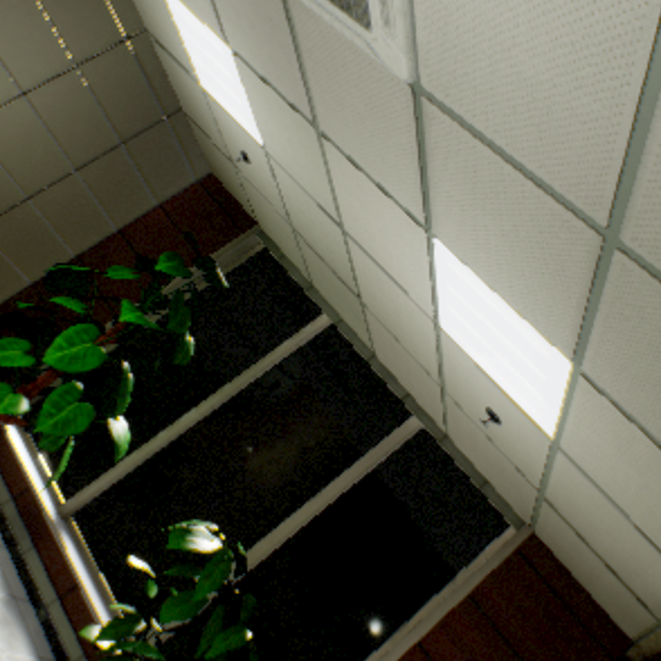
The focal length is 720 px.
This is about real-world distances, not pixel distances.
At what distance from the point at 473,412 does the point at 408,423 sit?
4.79ft

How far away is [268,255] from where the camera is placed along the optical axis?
301 inches

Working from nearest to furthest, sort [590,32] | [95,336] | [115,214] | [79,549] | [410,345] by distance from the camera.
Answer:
1. [590,32]
2. [410,345]
3. [95,336]
4. [79,549]
5. [115,214]

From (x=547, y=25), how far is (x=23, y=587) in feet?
18.9

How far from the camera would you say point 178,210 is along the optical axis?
311 inches

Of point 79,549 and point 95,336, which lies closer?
point 95,336

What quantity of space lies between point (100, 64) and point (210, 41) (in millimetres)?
1981

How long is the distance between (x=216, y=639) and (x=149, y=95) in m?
4.75

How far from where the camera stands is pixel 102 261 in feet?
25.4

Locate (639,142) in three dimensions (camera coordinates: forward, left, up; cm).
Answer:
(189, -86, 53)

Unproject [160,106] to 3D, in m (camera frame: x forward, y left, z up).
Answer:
(7.05, 1.66, 2.25)

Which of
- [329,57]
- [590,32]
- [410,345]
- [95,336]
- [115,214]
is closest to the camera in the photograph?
[590,32]

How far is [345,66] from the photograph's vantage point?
126 inches

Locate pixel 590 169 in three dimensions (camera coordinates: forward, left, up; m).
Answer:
(2.14, -0.81, 0.51)

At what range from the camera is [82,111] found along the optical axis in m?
6.59

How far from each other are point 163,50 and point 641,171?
536cm

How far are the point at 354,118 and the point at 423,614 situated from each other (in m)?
4.00

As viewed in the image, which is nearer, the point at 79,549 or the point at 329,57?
the point at 329,57

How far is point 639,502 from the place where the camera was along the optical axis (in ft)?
11.6

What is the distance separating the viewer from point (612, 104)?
1863mm

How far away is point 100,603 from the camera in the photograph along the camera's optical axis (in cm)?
616

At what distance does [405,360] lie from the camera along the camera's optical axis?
19.1ft

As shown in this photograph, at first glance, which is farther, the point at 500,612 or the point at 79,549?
the point at 79,549
